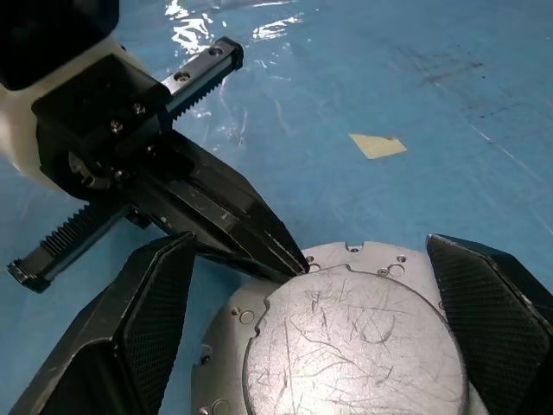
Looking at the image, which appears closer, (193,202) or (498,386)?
(498,386)

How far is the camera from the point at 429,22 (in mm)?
324

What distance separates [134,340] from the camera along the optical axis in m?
0.062

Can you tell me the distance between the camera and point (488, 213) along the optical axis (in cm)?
16.9

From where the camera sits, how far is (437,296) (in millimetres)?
93

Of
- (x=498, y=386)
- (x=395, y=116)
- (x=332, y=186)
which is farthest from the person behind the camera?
(x=395, y=116)

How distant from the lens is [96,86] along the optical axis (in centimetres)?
10.7

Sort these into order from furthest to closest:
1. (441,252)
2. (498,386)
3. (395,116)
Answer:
(395,116)
(441,252)
(498,386)

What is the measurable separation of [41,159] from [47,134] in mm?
10

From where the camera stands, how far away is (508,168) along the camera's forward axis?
0.612 feet

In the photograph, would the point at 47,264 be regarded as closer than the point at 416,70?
Yes

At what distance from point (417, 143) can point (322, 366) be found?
167 mm

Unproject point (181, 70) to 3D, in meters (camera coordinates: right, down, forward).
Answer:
(-0.036, -0.054, 0.132)

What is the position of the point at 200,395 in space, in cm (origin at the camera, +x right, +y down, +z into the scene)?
(-1.8, 4.7, 8.6)

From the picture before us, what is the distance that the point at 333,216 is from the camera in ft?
0.594

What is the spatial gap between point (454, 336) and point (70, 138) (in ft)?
0.385

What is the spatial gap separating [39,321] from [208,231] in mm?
123

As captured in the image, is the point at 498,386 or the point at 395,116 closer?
the point at 498,386

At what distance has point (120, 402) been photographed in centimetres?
6.0

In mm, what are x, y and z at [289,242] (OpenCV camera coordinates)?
(5, 11, 111)

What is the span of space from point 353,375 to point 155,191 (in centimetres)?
8.2

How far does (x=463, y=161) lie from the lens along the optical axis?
0.635 feet

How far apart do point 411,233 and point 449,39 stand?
8.84 inches
